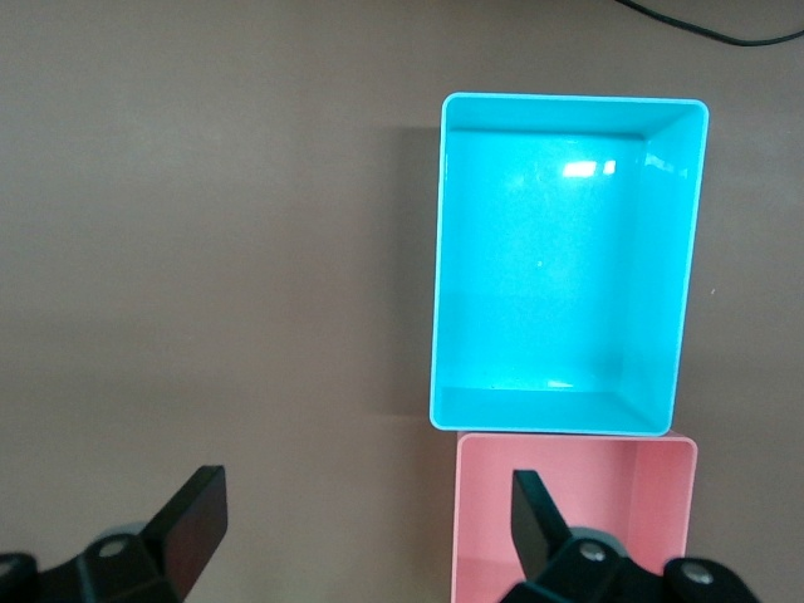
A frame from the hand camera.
[request] Distance between the blue bin located at 568,194 and the pink bin located at 623,486 please
A) 57cm
B) 36cm
[reply] B) 36cm
[request] Is the blue bin located at 568,194's width under 10cm?
A) Yes
B) No
[reply] B) No
